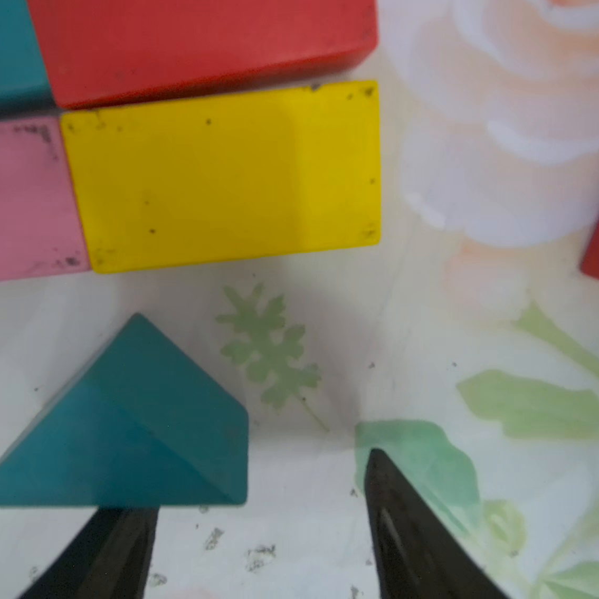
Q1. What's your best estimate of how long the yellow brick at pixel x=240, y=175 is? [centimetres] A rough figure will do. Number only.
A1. 6

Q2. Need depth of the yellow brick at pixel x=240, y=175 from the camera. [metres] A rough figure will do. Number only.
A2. 0.07

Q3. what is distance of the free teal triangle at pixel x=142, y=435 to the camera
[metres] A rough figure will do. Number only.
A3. 0.07

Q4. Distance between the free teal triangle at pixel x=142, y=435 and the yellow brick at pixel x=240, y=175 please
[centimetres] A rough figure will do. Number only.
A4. 5

